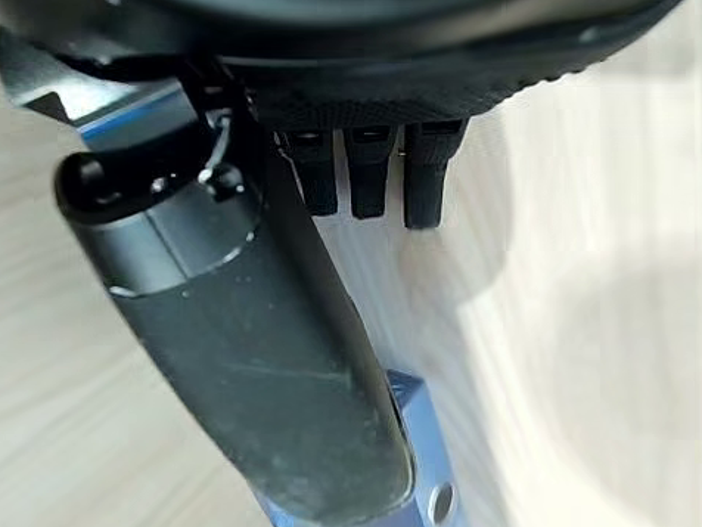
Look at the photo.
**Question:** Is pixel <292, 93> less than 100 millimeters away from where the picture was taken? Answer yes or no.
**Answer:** yes

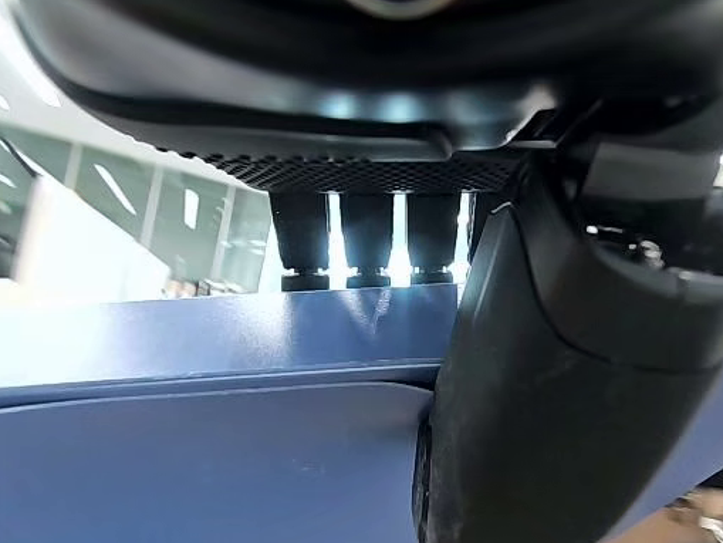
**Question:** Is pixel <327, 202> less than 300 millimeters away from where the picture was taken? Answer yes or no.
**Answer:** yes

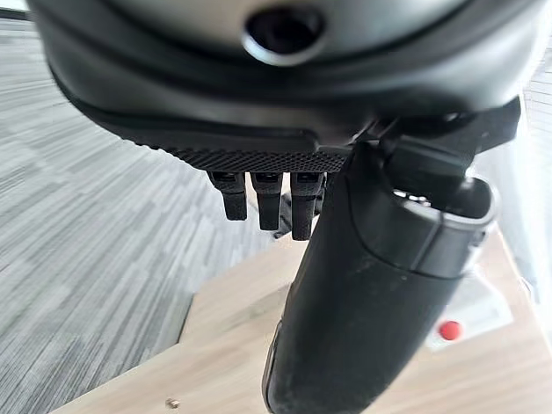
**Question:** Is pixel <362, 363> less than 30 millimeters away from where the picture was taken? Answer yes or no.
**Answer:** no

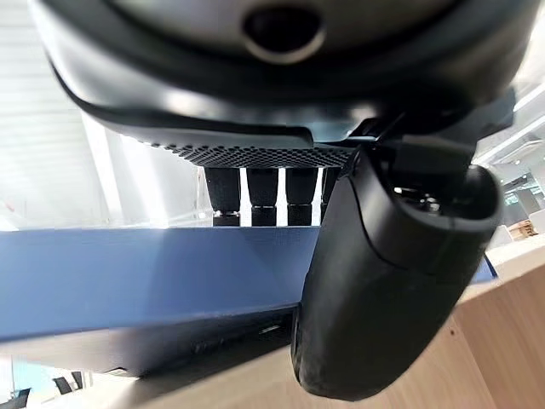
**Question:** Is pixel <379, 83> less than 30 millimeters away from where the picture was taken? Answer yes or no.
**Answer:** no

